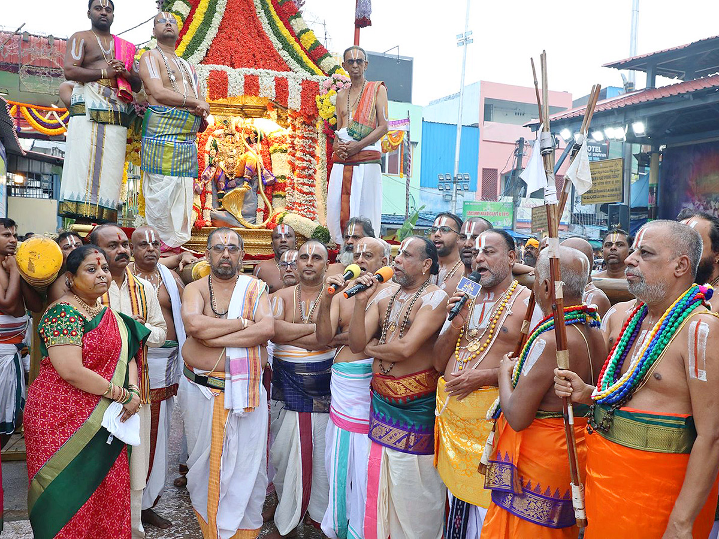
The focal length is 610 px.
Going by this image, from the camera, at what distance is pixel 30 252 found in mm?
4020

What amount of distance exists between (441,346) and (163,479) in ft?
8.48

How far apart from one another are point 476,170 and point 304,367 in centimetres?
2293

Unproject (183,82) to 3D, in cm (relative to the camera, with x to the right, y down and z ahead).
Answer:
(-192, -203, 657)

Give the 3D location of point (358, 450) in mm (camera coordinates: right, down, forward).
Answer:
(-11, 1272, 4246)

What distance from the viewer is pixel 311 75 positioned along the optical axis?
9.20 meters

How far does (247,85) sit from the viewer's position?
8781 mm

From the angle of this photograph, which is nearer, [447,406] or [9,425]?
[447,406]

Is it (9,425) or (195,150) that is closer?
(9,425)

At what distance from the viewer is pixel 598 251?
1647 centimetres

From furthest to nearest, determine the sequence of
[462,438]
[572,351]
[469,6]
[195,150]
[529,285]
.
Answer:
[469,6] > [195,150] > [529,285] > [462,438] > [572,351]

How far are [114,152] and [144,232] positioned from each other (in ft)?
6.08

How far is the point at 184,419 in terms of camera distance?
4504mm

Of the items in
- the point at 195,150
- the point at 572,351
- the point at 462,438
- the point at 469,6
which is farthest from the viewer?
the point at 469,6

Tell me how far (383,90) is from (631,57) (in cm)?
1338

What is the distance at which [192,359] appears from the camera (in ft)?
14.5

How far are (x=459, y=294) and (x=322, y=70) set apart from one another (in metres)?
6.74

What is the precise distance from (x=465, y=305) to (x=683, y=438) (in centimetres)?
161

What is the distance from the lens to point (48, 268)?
13.5 ft

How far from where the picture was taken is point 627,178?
18.7m

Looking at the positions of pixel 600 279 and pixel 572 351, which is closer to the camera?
pixel 572 351

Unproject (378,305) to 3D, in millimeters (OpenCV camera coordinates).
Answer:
(137, 263, 4383)

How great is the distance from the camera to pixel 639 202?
773 inches
